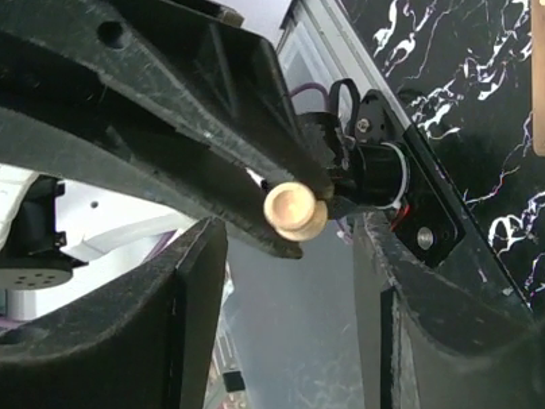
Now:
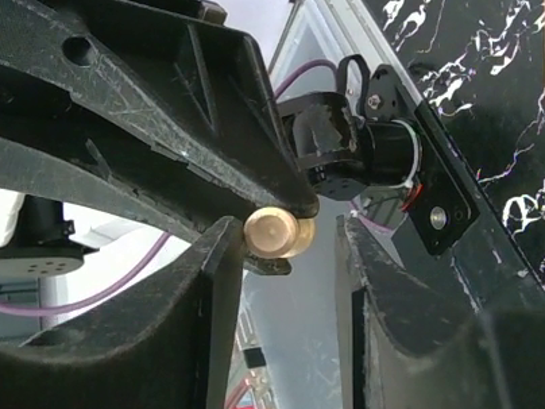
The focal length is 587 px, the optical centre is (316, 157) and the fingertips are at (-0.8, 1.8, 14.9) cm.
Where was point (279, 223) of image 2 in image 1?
[298, 199]
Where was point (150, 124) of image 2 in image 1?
[176, 107]
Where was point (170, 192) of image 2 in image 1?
[189, 177]
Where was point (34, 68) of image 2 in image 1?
[68, 49]
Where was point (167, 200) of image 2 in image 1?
[187, 183]
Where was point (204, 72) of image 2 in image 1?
[225, 65]
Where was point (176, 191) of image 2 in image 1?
[194, 176]
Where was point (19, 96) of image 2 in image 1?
[46, 81]
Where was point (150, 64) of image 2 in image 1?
[172, 58]
